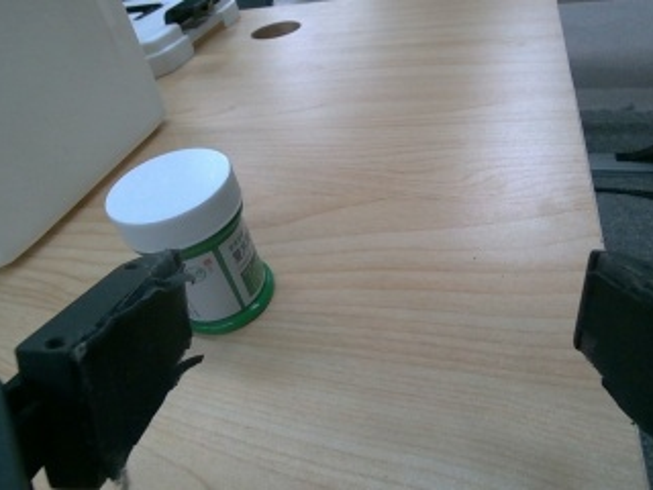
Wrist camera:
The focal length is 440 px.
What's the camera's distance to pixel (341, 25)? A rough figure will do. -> 16 inches
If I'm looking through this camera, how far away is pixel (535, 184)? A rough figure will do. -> 8 inches
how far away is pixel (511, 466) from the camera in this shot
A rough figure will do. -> 4 inches
